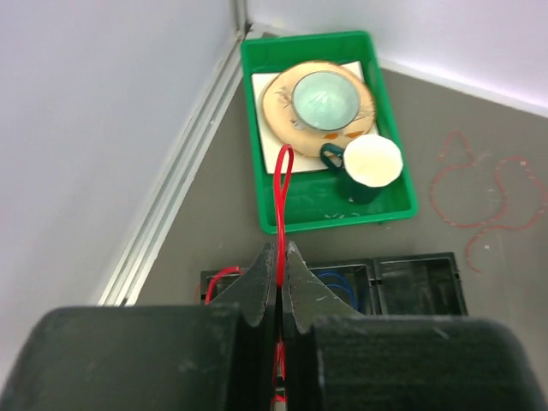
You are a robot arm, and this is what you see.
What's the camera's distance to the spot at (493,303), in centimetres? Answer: It's about 53.3 cm away.
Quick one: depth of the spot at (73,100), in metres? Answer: Looks like 0.375 m.
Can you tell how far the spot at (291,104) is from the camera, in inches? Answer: It's roughly 21.8 in from the lens.
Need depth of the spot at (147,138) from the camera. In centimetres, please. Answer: Somewhere near 54.6 cm.
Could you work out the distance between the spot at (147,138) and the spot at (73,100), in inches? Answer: They're about 6.8 in apart.
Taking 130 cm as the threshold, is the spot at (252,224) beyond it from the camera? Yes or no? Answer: No.
